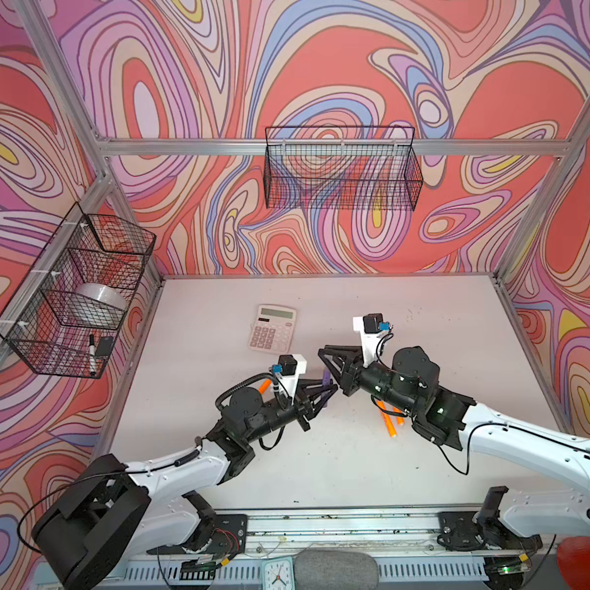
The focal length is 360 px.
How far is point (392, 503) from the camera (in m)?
0.796
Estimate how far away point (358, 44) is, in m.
0.795
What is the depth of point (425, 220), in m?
1.140
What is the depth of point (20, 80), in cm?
70.7
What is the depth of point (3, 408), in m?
0.648
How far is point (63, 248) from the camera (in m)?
0.756
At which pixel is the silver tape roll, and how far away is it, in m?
(109, 296), 0.746 m
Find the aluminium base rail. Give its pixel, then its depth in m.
(394, 532), 0.760 m
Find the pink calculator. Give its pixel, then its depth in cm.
(271, 331), 106.3 cm
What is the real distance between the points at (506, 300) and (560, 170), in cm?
43.8
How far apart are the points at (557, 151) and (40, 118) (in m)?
1.218
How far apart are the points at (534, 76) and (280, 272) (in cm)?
86.5
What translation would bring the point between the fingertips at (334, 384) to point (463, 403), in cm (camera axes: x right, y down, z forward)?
19.7, -0.4, -17.4
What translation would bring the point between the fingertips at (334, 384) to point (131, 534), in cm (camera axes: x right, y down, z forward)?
-26.4, 12.0, -31.0
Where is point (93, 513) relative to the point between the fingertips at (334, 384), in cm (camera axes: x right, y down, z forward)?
-32.1, 10.4, -29.0
